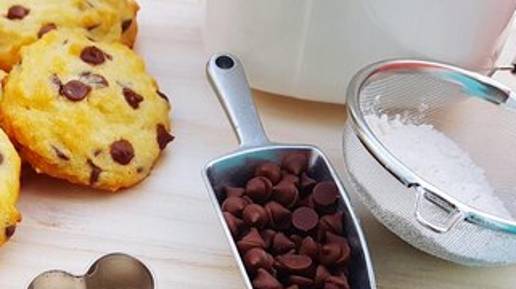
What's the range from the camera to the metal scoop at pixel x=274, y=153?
About 52.3 centimeters
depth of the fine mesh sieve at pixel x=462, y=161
About 52.1 centimeters
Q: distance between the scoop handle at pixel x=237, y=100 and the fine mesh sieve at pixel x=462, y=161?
About 8.3 centimeters
